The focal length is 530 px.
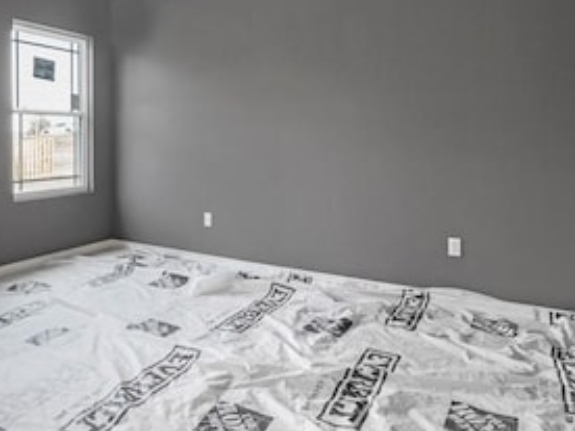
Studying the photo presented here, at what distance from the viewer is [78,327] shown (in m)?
2.92

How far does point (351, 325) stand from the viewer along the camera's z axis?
10.2 ft

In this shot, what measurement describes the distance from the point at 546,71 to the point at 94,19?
3576mm

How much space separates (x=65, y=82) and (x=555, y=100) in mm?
3689

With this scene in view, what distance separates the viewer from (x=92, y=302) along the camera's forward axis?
3.32 metres

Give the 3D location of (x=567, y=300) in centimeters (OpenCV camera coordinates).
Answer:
(155, 44, 344)

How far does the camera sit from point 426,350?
2849mm

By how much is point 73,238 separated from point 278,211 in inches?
72.3

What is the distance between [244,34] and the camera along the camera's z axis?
161 inches

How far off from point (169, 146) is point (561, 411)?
129 inches

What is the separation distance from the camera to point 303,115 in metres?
3.98

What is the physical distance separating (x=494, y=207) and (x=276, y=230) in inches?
59.8

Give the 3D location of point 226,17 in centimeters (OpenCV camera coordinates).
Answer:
(-52, -164, 415)

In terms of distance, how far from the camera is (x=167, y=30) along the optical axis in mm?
4387

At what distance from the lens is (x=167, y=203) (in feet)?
15.2

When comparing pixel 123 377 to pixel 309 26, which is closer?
pixel 123 377

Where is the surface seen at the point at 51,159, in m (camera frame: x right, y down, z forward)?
(-2.06, -0.49, 4.30)

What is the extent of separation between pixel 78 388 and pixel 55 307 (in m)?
1.07

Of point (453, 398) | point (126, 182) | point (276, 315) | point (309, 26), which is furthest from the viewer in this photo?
point (126, 182)

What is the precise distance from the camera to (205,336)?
2.92 meters

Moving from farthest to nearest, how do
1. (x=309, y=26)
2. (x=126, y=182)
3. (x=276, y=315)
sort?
(x=126, y=182)
(x=309, y=26)
(x=276, y=315)

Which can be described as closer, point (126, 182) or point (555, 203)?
point (555, 203)

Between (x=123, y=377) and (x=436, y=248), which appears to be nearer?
(x=123, y=377)
